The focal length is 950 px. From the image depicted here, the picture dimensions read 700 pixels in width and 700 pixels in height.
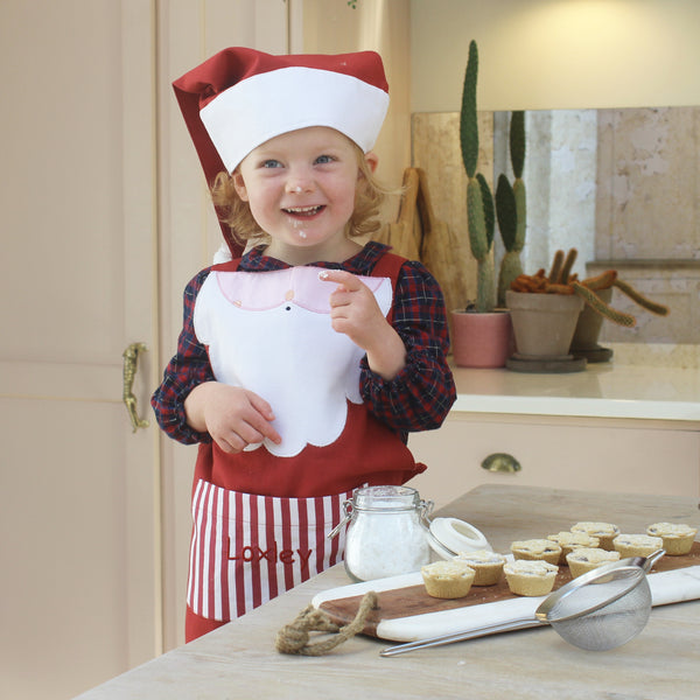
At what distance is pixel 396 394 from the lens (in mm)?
1003

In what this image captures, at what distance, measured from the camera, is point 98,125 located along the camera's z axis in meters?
1.97

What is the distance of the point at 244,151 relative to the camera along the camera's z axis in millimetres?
1070

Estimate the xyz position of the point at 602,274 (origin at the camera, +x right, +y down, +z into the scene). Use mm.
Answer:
(623, -186, 2336)

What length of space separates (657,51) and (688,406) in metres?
1.03

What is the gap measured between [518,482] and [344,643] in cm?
128

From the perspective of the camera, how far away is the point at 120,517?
6.63 feet

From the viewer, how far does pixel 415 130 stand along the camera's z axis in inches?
98.5

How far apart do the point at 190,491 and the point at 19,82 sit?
3.09ft

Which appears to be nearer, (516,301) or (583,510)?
(583,510)

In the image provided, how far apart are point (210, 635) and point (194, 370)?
480 mm

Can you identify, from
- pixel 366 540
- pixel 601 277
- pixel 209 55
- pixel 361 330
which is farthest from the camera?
pixel 601 277

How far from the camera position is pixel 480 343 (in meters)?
2.29

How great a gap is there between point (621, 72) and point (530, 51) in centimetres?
24

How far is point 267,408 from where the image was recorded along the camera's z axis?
1005mm

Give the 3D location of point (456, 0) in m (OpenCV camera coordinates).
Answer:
(0.28, -0.91, 2.47)

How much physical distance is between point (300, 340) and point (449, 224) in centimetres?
152

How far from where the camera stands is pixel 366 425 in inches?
41.3

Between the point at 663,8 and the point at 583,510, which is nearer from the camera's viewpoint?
the point at 583,510

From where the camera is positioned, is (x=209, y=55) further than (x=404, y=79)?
No

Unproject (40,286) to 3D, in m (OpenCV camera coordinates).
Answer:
(-0.67, -0.14, 2.04)

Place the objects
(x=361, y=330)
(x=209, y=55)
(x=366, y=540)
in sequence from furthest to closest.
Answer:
(x=209, y=55) > (x=361, y=330) > (x=366, y=540)

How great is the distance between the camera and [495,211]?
244cm
